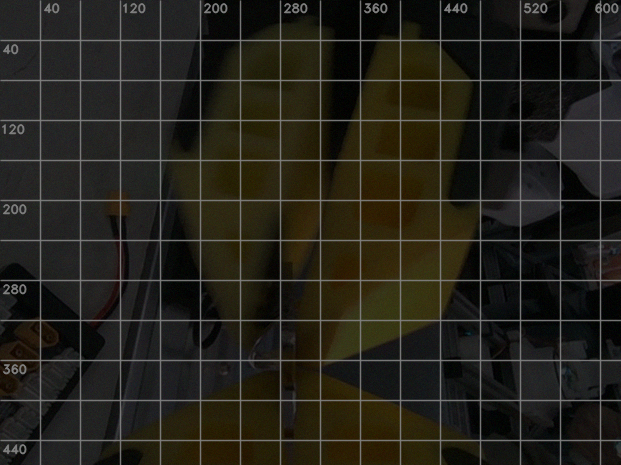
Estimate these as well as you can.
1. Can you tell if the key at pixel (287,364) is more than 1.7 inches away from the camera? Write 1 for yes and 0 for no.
1
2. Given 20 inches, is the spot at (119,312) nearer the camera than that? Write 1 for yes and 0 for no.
1
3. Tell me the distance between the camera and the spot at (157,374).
11.9 inches
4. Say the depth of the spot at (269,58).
3.7 inches
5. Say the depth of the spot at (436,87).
3.5 inches
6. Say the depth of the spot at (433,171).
3.2 inches
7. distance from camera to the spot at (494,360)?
36.4 inches
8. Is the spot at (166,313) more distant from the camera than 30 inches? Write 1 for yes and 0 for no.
0
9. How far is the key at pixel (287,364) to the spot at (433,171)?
1.6 inches
